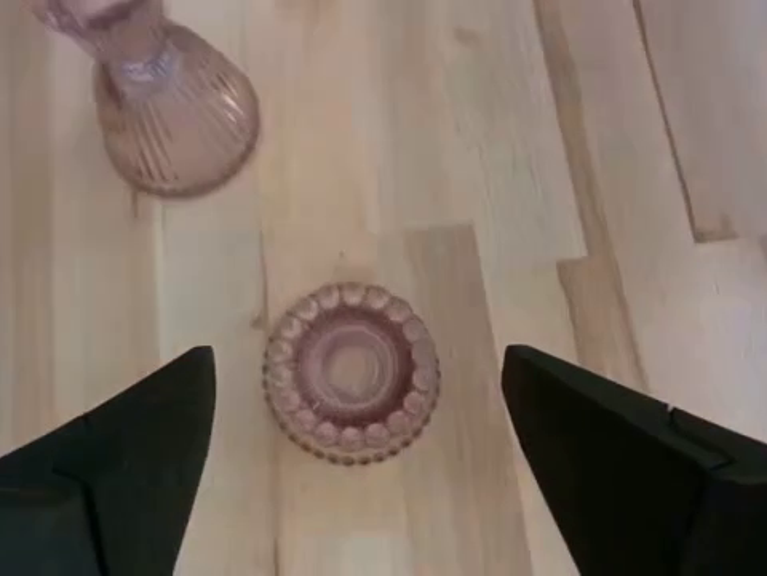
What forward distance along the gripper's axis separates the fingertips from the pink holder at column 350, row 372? 3.3 inches
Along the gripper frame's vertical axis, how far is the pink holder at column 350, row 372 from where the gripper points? down: 1.9 inches
